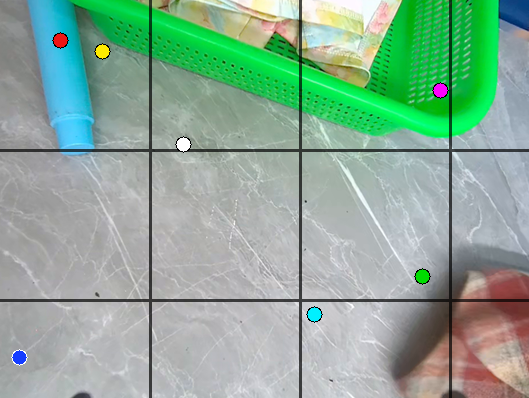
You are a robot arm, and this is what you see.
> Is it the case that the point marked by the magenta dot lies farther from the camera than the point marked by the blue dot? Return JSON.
{"result": true}
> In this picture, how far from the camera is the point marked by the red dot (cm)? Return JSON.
{"result_cm": 29.4}
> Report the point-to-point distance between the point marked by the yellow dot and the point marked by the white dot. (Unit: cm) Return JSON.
{"result_cm": 10.4}
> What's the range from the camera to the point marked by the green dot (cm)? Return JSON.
{"result_cm": 36.7}
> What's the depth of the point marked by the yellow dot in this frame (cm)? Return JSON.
{"result_cm": 33.4}
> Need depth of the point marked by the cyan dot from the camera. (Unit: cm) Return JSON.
{"result_cm": 33.0}
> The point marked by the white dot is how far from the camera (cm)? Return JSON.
{"result_cm": 33.4}
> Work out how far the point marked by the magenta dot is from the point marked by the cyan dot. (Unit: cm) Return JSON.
{"result_cm": 22.4}
